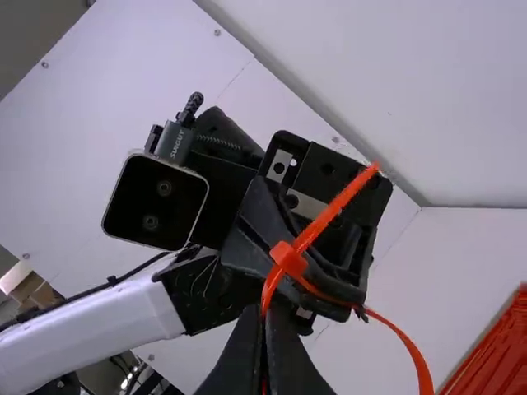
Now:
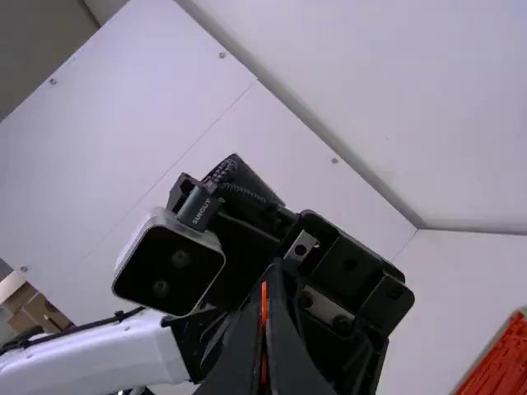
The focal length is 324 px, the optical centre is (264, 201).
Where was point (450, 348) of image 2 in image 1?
[455, 323]
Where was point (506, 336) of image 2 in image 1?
[511, 309]
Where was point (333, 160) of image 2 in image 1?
[334, 139]
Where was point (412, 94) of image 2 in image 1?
[414, 64]
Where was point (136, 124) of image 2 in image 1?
[131, 107]
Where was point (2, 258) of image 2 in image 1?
[5, 247]
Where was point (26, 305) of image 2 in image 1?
[34, 294]
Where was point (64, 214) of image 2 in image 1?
[63, 200]
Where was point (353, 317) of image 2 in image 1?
moved
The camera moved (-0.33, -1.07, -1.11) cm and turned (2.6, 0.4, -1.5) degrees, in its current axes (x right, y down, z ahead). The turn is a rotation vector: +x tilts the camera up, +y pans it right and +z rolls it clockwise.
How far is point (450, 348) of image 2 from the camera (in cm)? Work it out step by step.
In image 1: (455, 323)
Lens distortion: small
Without the rotation = (455, 323) rotated by (-2.6, -0.4, 1.5) degrees = (452, 345)
Parallax in y = 345 − 348 = -3 px, too small to triangulate
Depth by eye ≈ 51.9 cm
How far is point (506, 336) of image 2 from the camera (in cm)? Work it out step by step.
In image 1: (511, 309)
Lens distortion: small
Without the rotation = (511, 309) rotated by (-2.6, -0.4, 1.5) degrees = (508, 331)
Parallax in y = 331 − 336 = -5 px, too small to triangulate
Depth by eye ≈ 45.0 cm
